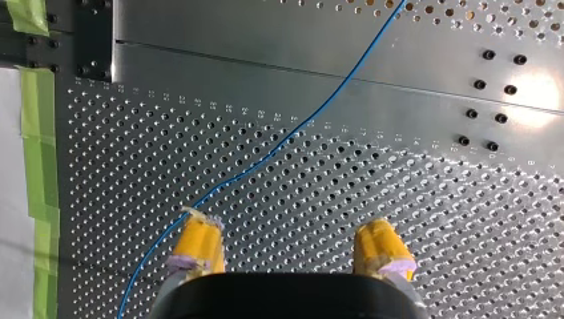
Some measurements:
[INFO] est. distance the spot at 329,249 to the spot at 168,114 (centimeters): 26
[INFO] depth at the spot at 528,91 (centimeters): 41
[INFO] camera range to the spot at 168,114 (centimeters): 50
